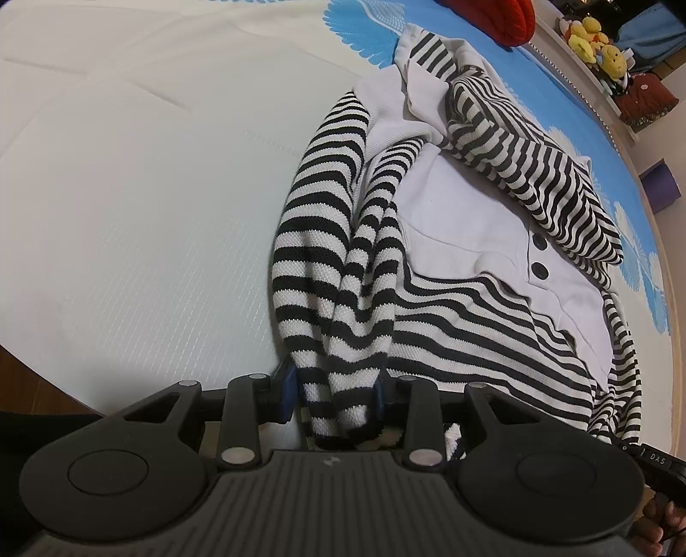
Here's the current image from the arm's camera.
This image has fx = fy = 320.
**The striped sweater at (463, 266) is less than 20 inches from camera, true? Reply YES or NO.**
YES

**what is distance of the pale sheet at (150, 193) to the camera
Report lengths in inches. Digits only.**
6.5

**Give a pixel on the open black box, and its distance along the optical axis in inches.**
can't see any open black box

